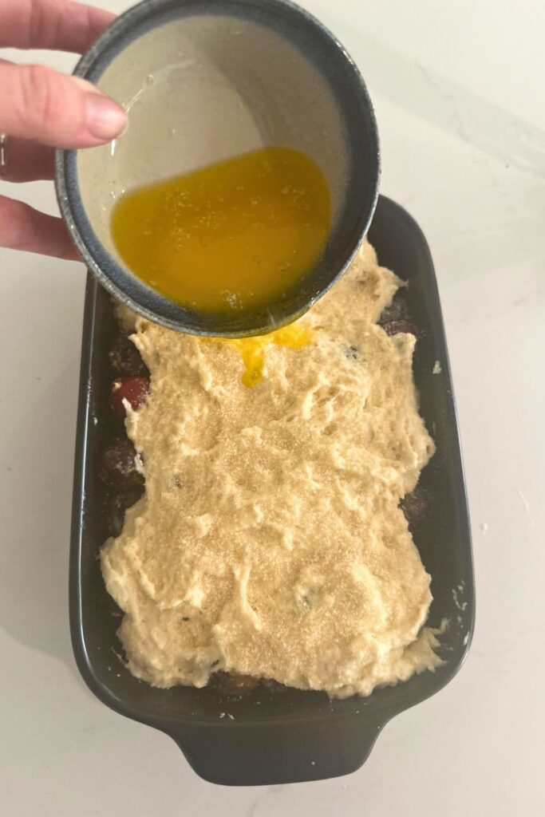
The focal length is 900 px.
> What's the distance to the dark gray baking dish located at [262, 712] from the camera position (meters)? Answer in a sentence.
Measured from the camera, the dark gray baking dish located at [262, 712] is 0.384 m away.
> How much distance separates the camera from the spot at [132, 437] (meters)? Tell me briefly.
The spot at [132, 437] sits 0.403 m from the camera.
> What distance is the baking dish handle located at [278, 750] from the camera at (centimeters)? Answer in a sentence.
The distance from the camera to the baking dish handle located at [278, 750] is 37.3 cm.
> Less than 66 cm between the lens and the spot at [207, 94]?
yes
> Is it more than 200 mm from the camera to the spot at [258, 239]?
yes
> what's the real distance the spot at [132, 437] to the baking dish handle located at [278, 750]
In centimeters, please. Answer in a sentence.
As the crow flies, the spot at [132, 437] to the baking dish handle located at [278, 750] is 14.7 cm.
